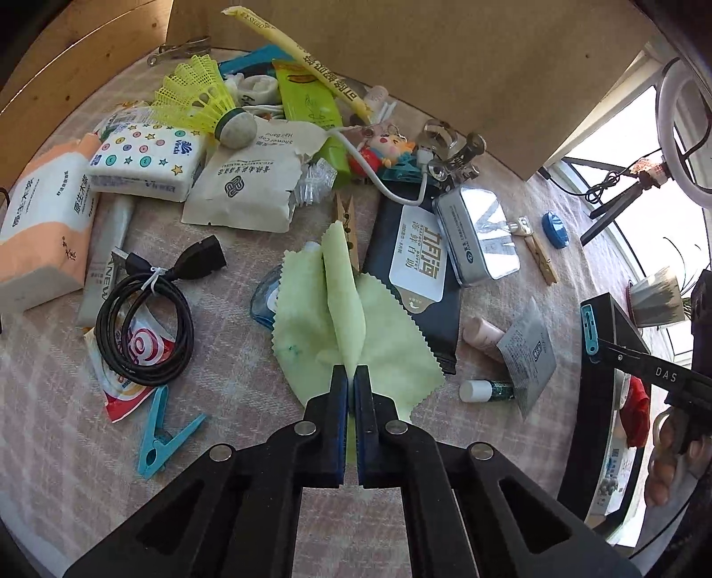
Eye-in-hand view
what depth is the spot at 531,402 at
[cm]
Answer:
16.2 centimeters.
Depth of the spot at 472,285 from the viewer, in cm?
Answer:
17.2 centimeters.
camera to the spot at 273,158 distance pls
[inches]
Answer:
5.4 inches.
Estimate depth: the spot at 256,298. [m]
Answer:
0.134 meters.
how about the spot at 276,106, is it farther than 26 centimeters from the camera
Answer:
No.
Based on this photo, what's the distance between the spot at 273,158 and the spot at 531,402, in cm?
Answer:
23.9 centimeters.
